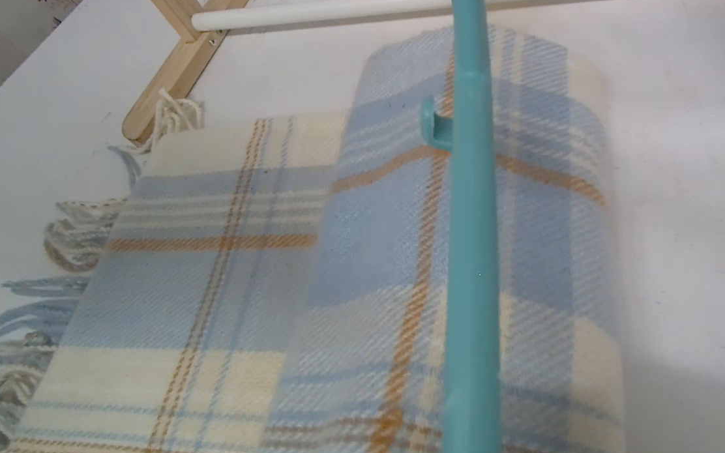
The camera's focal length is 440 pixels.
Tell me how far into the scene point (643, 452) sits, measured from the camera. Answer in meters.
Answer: From the viewpoint of this photo, point (643, 452) is 0.139 meters away.
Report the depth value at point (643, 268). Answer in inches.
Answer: Measured from the camera, point (643, 268) is 6.6 inches away.
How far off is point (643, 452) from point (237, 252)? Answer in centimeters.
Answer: The Euclidean distance from point (237, 252) to point (643, 452) measures 21.2 centimeters.
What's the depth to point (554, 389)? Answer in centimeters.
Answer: Along the camera's viewing axis, point (554, 389) is 12.8 centimeters out.
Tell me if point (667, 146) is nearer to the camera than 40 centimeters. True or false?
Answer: True
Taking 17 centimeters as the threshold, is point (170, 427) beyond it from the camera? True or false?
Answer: True
